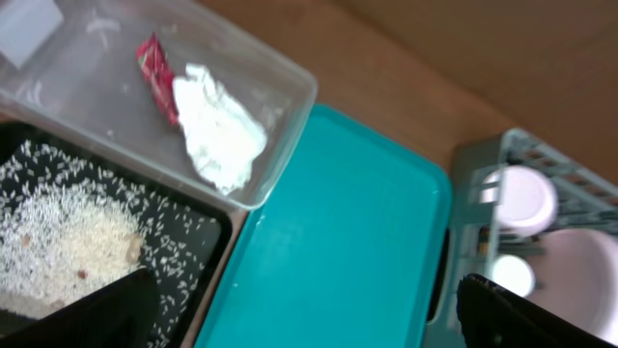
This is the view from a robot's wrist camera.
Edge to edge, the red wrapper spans 3.3 cm.
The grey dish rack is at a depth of 46.7 cm.
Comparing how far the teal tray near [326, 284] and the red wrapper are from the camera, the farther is the teal tray.
